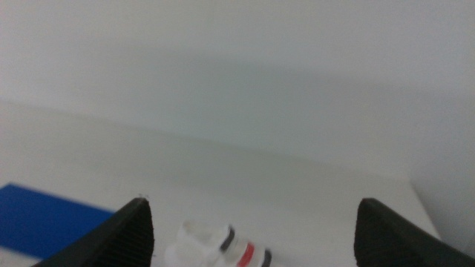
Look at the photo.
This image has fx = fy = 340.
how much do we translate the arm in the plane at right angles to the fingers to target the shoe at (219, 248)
left: 0.027 m, then down: 0.169 m
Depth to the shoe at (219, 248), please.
around 0.357 m
